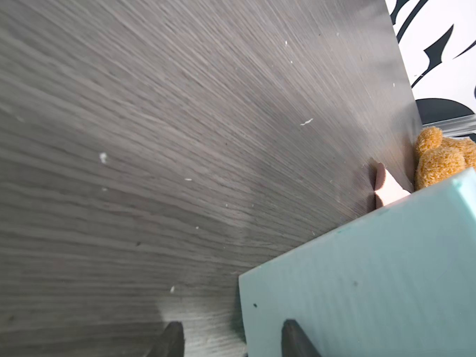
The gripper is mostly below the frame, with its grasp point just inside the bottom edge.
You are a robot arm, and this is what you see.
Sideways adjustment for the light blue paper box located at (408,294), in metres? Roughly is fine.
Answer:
right: 0.05 metres
